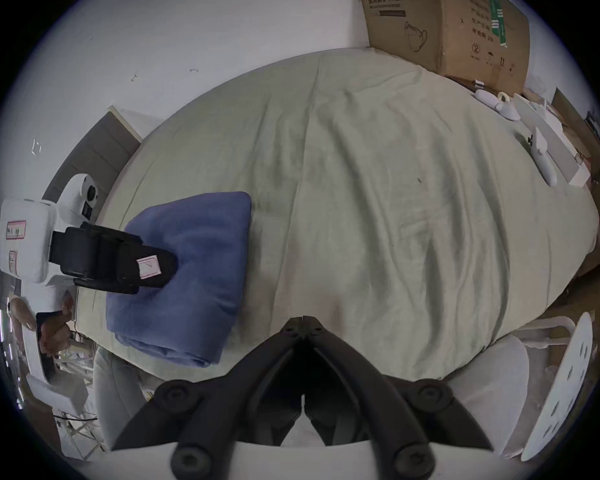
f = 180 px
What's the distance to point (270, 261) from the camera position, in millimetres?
165mm
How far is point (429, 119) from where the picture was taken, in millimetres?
198mm
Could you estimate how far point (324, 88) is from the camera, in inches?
12.0in
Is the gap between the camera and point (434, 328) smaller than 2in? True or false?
false
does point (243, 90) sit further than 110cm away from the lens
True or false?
false
